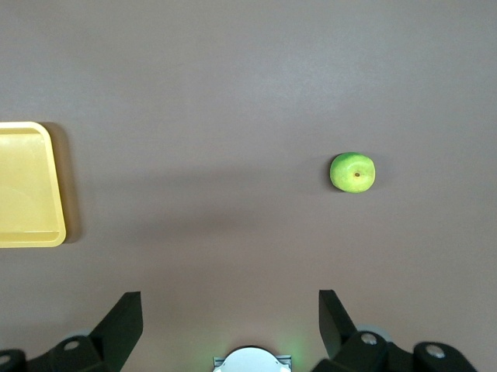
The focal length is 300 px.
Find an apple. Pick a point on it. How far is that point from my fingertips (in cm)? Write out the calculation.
Where the fingertips would meet: pixel (230, 296), depth ≈ 16.4 cm
Apple: pixel (352, 173), depth ≈ 54.8 cm
Ahead = object depth − fingertip depth = 54.8 − 16.4 = 38.4 cm
Right of the fingertips ≈ 19.8 cm
Down from the fingertips ≈ -8.5 cm
Distance = √(ahead² + right² + down²) = √(38.4² + 19.8² + (-8.5)²) = 44.0 cm
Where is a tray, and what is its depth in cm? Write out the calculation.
Location: (26, 186)
Edges: (33, 122), (33, 246)
Size in pixels = 246 − 122 = 124 px
Physical size ≈ 26.8 cm
Distance = focal length × physical size ÷ size in pixels = 300 × 26.8 ÷ 124 = 64.8 cm
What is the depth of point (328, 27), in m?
0.557
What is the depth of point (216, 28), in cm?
56.5
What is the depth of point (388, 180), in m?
0.615
